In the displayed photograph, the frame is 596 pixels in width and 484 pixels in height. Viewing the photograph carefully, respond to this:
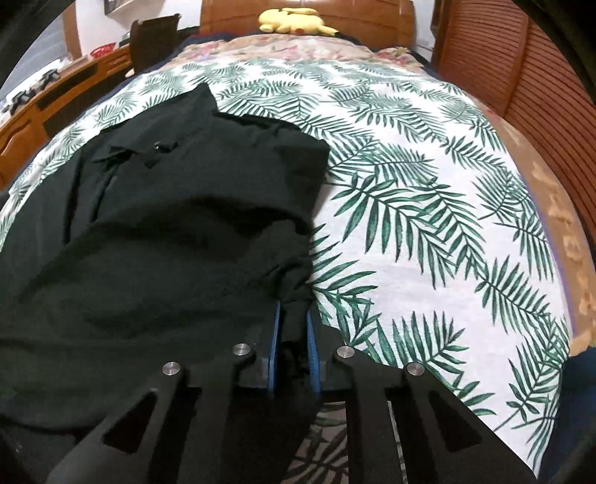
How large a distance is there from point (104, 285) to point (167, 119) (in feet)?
0.818

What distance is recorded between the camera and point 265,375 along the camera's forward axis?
66mm

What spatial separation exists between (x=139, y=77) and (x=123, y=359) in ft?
3.654

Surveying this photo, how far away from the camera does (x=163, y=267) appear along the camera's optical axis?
12.8cm

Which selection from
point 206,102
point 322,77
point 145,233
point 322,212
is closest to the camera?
point 145,233

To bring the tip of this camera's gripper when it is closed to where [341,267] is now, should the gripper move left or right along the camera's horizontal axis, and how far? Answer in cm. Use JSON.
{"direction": "right", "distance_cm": 3.2}

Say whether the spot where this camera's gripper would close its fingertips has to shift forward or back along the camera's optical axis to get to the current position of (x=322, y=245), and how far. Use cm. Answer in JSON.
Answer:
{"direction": "forward", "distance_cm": 3.0}

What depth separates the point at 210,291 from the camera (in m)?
0.122

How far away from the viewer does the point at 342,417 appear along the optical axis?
99 millimetres

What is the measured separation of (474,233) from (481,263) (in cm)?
3.3

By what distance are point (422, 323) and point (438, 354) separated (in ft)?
0.083

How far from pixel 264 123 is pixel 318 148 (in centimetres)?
7.5

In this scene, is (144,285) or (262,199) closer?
(144,285)

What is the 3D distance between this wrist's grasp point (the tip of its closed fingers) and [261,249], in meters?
0.040

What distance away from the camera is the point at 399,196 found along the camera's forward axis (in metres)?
0.188

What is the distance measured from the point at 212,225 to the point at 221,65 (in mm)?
772

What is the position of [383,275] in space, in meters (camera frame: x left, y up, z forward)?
(-0.062, -0.019, 0.146)

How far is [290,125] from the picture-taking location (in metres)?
0.216

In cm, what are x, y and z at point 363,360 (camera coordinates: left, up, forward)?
(-2.5, -4.0, 7.0)

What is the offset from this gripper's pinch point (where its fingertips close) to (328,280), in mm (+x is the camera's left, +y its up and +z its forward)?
(-22, 16, 14)

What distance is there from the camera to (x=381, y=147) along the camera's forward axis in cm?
23.0

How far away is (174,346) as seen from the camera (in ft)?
0.347

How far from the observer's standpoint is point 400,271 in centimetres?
14.8

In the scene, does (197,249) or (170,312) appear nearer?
(170,312)

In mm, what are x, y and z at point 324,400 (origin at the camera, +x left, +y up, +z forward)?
(-11, -50, 62)

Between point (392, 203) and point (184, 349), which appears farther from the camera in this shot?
point (392, 203)

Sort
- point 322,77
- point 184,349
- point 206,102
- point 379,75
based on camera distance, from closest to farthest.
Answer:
point 184,349
point 206,102
point 322,77
point 379,75
